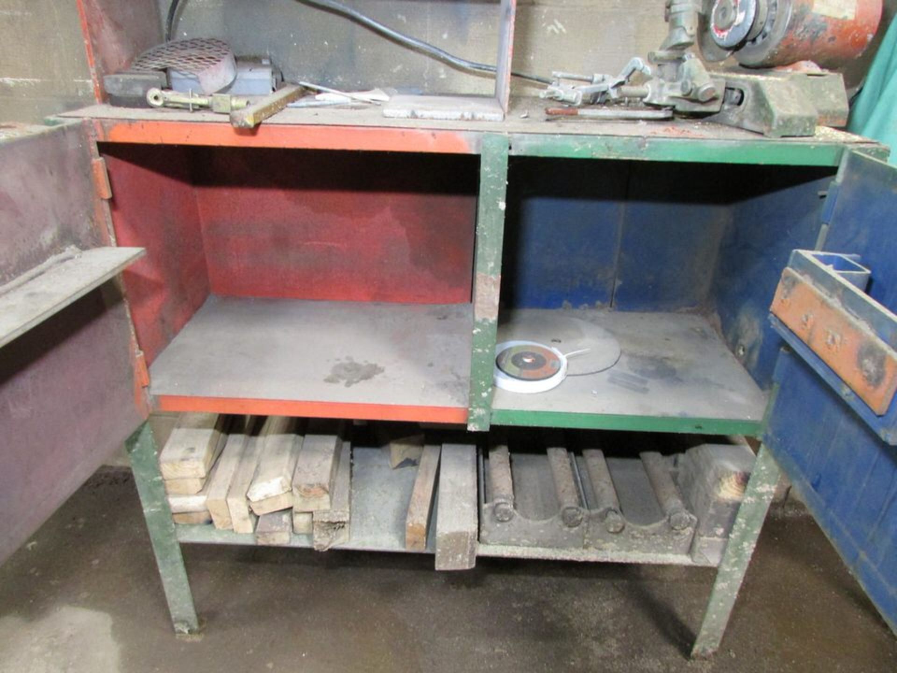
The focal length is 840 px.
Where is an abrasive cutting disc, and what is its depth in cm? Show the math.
Location: (564, 337)
Opposite edges: (502, 317), (619, 355)
Apparent size = √((619 − 502)² + (355 − 317)²) = 123 px
Physical size ≈ 24.7 cm
Depth = focal length × physical size / apparent size = 840 × 24.7 / 123 = 168.7 cm
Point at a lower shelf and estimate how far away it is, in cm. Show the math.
Location: (390, 519)
Opposite edges: (175, 527), (713, 563)
Apparent size = √((713 − 175)² + (563 − 527)²) = 539 px
Physical size ≈ 103.9 cm
Depth = focal length × physical size / apparent size = 840 × 103.9 / 539 = 161.9 cm
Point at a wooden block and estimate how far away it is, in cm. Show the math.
Location: (457, 509)
Opposite edges: (455, 569), (459, 444)
Apparent size = √((459 − 455)² + (569 − 444)²) = 125 px
Physical size ≈ 22.5 cm
Depth = focal length × physical size / apparent size = 840 × 22.5 / 125 = 151.2 cm
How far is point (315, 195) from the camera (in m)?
1.712
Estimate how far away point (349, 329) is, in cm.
168.4
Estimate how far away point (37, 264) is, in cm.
118.2
